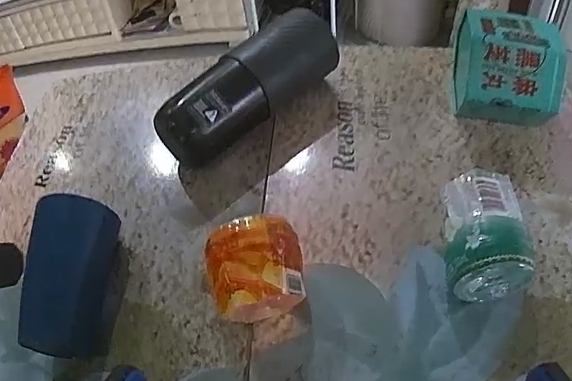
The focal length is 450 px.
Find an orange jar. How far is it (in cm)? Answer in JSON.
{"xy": [252, 252], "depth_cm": 27.3}
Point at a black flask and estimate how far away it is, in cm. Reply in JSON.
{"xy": [252, 83], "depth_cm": 35.6}
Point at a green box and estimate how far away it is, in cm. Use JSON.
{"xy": [509, 59], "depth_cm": 33.4}
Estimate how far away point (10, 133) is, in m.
0.721
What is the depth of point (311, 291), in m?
0.326
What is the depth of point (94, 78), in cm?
47.2
